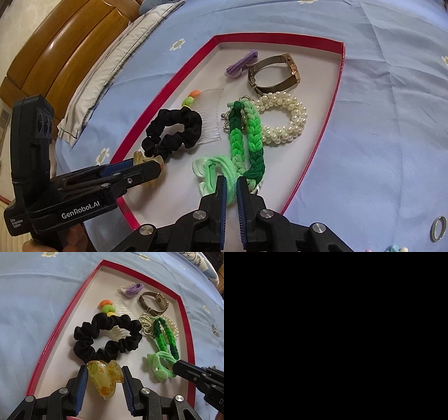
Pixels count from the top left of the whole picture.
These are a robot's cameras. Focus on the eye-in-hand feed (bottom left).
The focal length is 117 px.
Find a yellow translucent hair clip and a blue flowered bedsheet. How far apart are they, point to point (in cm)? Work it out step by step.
Yellow translucent hair clip: at (105, 379), depth ≈ 10.8 cm
Blue flowered bedsheet: at (15, 300), depth ≈ 14.7 cm
Offset in the image plane ≈ 18.4 cm
Depth offset = 14.7 - 10.8 = 3.9 cm
Straight-line distance = √(offset in the image plane² + depth offset²) = √(18.4² + 3.9²) = 18.8 cm
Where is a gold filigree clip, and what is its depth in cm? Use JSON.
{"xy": [145, 323], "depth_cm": 18.6}
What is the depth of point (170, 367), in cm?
14.9
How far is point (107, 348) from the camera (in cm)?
13.3
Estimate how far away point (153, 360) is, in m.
0.147
